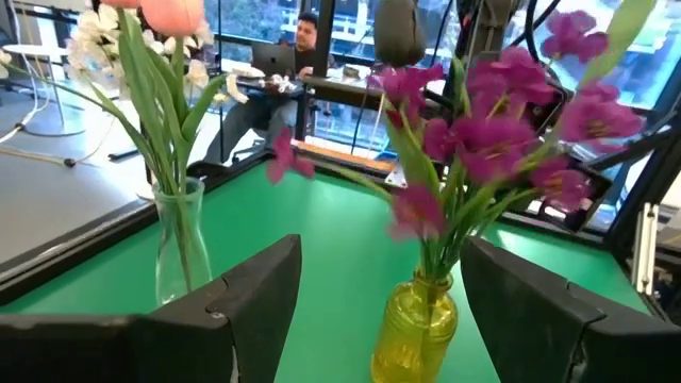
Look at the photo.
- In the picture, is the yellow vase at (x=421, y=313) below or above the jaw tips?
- The yellow vase at (x=421, y=313) appears below the jaw tips in the picture.
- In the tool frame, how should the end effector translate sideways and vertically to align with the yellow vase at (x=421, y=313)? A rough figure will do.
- The gripper should go 5 centimetres right and 13 centimetres down.
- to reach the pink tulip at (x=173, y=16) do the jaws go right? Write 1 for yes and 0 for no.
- 0
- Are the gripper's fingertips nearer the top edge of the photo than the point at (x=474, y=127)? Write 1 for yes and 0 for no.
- 0.
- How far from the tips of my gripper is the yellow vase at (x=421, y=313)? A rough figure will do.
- That's about 19 centimetres.
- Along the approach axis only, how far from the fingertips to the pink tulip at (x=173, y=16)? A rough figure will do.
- Roughly 12 centimetres ahead of the tips.
